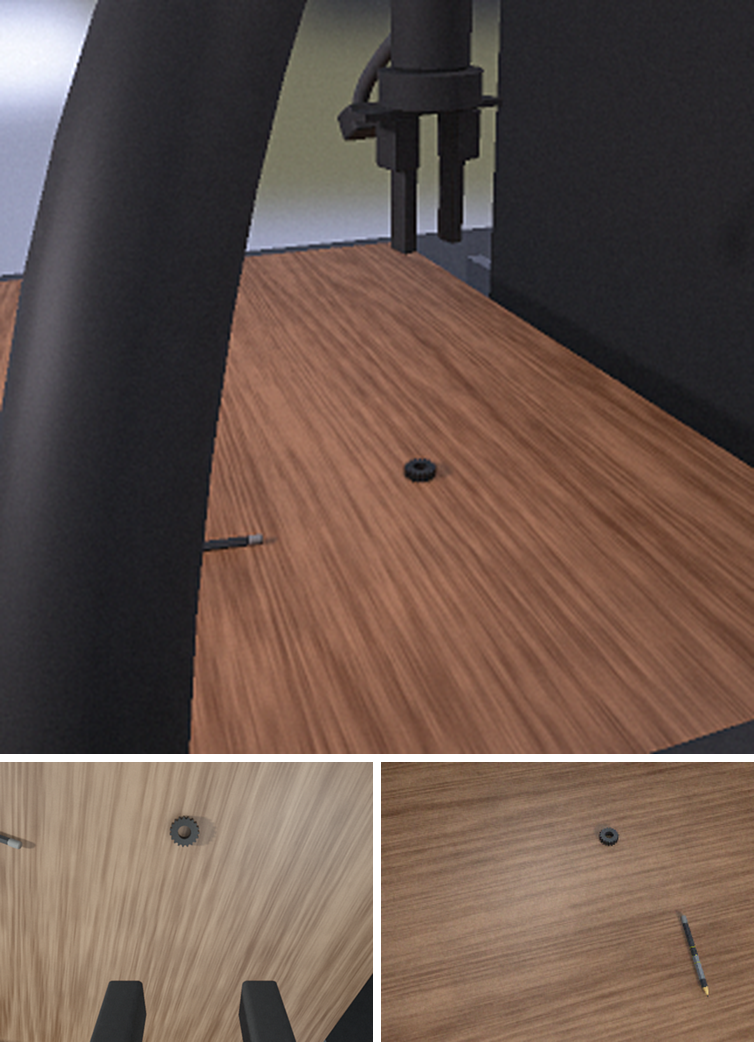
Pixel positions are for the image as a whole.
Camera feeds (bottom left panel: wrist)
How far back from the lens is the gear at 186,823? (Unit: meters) 0.292 m.
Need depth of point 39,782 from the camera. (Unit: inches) 11.0 in.
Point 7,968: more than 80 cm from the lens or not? No
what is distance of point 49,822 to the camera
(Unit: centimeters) Approximately 29.8 cm.
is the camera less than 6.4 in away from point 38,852 No
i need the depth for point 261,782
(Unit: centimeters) Estimated at 28.4 cm.
